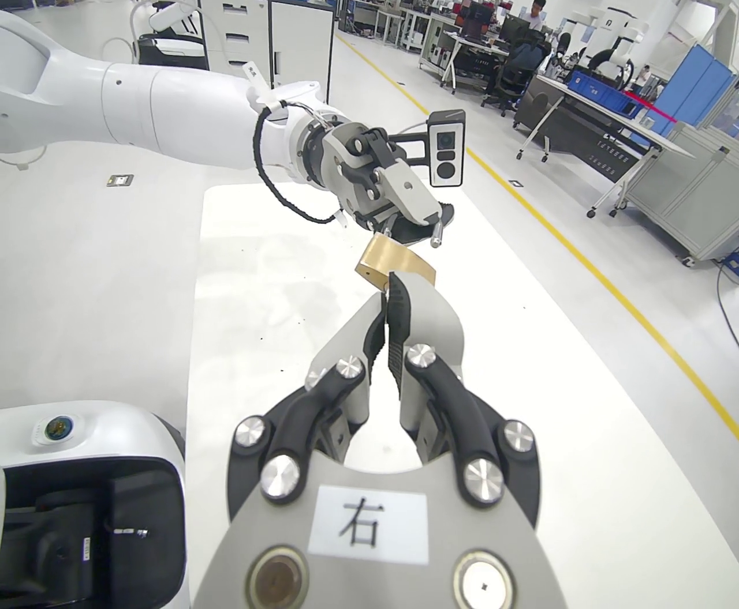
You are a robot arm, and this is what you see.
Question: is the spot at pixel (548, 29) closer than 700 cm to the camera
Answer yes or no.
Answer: yes

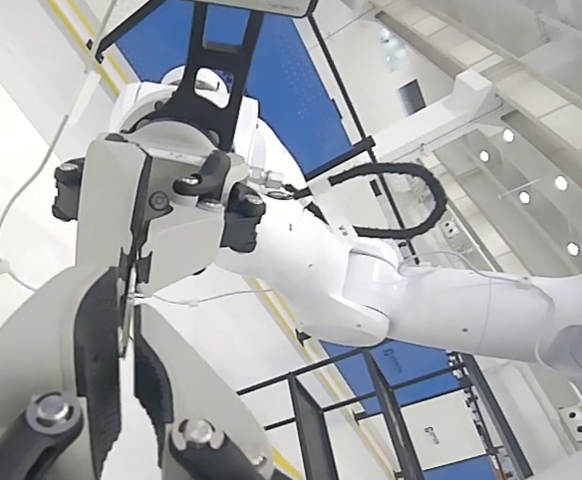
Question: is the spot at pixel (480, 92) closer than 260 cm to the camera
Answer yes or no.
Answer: no

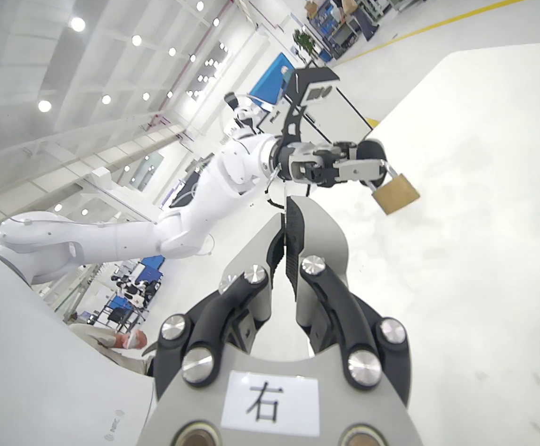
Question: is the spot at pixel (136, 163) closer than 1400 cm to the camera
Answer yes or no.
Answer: yes

